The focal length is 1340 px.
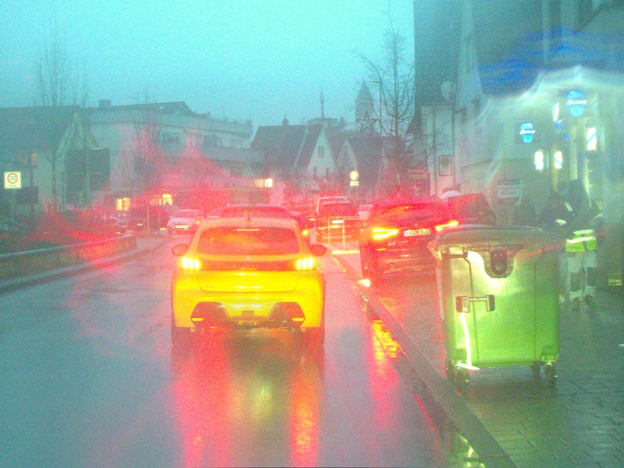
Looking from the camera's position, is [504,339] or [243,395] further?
[243,395]

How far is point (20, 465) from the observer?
26.4 ft

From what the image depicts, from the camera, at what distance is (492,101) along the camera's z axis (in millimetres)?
44696

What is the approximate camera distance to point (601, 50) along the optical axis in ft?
81.5

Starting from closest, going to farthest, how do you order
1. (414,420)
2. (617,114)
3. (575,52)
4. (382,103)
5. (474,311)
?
(414,420), (474,311), (617,114), (575,52), (382,103)

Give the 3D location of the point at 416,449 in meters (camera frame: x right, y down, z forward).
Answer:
(0.67, 1.37, 8.58)

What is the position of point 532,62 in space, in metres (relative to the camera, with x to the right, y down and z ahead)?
(7.23, -5.58, 43.82)

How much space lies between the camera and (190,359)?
14.1m

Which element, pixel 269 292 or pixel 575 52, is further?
pixel 575 52

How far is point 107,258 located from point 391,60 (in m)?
11.5

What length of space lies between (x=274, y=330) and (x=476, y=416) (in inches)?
179

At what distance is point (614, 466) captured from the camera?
7902 mm

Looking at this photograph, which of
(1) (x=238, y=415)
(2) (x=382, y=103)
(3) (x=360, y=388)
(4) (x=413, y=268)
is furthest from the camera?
(2) (x=382, y=103)

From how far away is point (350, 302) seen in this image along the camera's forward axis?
14.1m

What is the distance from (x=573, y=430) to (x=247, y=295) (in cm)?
556

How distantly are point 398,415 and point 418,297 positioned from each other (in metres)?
12.3

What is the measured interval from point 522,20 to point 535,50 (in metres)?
1.39

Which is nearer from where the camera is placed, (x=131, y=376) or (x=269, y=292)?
(x=131, y=376)

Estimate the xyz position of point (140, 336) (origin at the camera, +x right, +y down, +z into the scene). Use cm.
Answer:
(-181, 107, 1404)

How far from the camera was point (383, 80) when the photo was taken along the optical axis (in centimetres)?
3082

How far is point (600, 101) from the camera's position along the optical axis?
23430 mm

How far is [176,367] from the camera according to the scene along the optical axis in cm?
1376

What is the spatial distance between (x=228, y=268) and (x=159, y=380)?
2505 millimetres
